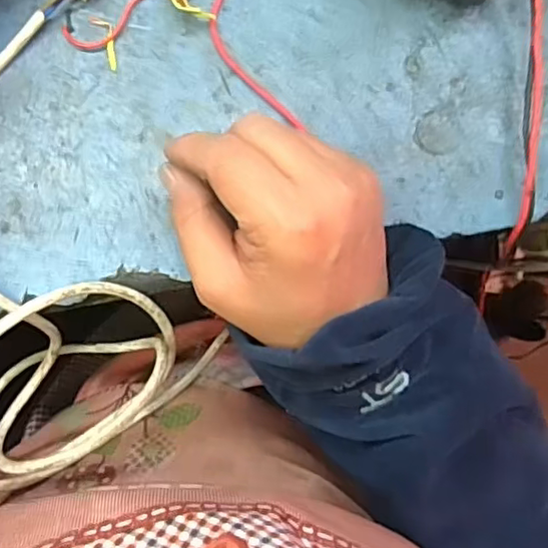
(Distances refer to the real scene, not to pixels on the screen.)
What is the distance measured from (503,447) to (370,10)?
24.3cm

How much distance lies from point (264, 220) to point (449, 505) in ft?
0.562

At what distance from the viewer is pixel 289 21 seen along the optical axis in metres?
0.343

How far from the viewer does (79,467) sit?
34.5 cm

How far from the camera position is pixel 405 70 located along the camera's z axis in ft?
1.141

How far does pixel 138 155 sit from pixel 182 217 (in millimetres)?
64

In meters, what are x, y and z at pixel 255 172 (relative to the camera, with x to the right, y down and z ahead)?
(-0.010, -0.043, 0.258)

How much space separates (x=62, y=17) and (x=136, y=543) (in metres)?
0.273

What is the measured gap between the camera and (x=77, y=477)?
33.9 cm

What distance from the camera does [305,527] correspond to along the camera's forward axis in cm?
25.6

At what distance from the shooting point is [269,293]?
27.3 cm

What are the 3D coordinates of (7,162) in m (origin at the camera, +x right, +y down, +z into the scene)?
(-0.148, -0.061, 0.323)

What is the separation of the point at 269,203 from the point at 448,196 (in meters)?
0.132

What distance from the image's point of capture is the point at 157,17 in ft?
1.101

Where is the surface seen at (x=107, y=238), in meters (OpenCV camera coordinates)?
(-0.092, -0.019, 0.324)

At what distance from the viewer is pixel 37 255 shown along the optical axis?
0.322m

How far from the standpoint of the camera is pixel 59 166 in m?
0.324
